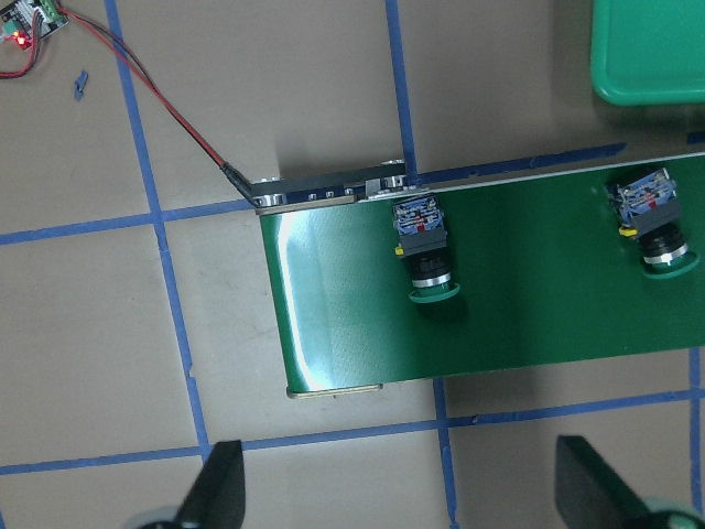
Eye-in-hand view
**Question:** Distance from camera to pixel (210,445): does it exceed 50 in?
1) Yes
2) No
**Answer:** 2

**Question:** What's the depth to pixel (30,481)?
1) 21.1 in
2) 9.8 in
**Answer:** 1

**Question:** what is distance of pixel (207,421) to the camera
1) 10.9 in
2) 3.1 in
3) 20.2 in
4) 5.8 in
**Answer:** 3

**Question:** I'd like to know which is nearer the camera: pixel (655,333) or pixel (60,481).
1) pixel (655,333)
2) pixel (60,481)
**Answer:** 1

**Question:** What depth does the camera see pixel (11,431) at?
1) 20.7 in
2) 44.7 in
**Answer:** 1

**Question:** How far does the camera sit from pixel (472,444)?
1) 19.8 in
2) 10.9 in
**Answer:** 1

